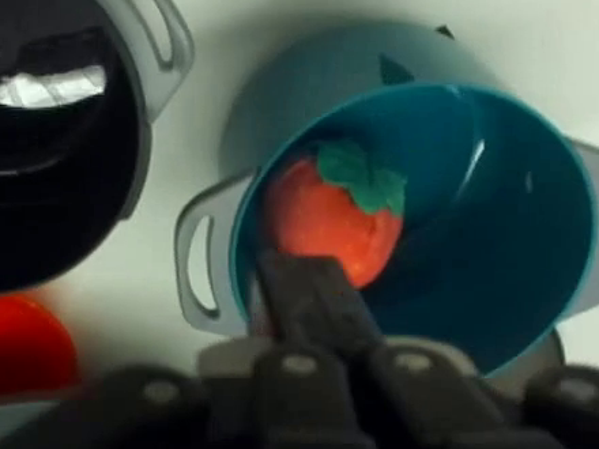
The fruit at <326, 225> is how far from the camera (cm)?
The depth is 34.9 centimeters.
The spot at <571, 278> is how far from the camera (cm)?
The depth is 34.1 centimeters.
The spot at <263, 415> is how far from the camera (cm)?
The depth is 11.8 centimeters.
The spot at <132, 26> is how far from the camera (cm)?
The depth is 27.6 centimeters.
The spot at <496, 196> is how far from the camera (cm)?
The depth is 38.8 centimeters.
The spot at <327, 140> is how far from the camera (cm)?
The depth is 36.5 centimeters.
